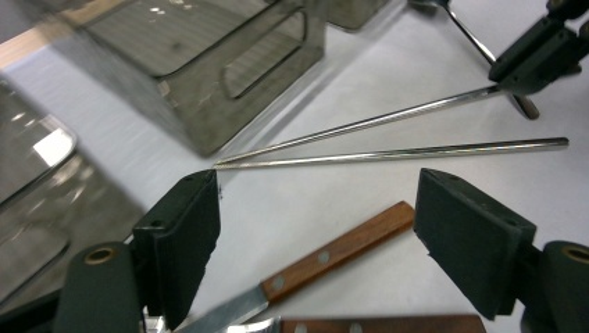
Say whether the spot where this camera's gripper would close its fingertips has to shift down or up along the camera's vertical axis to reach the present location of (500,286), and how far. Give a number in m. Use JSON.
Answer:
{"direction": "down", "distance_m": 0.021}

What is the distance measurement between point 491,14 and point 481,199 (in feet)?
0.995

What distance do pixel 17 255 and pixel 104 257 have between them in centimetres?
11.2

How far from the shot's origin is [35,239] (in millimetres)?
137

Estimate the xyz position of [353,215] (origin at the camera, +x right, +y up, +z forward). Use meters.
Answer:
(0.038, -0.031, 0.187)

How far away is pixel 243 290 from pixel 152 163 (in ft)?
0.385

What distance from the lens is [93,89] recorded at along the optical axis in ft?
0.887

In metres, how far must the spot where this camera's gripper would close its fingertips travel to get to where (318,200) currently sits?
0.083

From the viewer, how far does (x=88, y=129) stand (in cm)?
24.4

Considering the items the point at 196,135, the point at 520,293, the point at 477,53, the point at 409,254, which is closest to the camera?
the point at 520,293

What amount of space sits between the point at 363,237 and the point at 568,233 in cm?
11.8

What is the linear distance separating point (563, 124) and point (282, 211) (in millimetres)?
209

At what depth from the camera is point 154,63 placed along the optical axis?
0.283 m

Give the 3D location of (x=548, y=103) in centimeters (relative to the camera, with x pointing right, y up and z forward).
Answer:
(19.3, 4.7, 22.5)

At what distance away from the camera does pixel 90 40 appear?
188 mm

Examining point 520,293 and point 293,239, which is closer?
point 520,293

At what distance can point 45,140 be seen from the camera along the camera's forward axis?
0.237 m

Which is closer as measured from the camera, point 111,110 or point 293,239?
point 293,239

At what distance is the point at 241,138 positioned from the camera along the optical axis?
0.744 feet

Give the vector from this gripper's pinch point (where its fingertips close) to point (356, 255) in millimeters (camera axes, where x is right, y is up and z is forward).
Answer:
(24, -43, 54)

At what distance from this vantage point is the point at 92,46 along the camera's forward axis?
0.194m

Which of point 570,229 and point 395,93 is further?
point 395,93

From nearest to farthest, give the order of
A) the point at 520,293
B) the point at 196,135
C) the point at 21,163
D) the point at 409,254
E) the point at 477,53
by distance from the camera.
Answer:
the point at 520,293 → the point at 409,254 → the point at 196,135 → the point at 21,163 → the point at 477,53

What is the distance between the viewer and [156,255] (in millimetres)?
65

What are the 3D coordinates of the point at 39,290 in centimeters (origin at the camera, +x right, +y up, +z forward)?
(-13.0, -6.4, 15.3)

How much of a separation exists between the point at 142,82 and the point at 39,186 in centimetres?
7.8

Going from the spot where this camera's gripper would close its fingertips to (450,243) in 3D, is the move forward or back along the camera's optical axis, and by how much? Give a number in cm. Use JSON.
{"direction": "back", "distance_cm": 3.0}
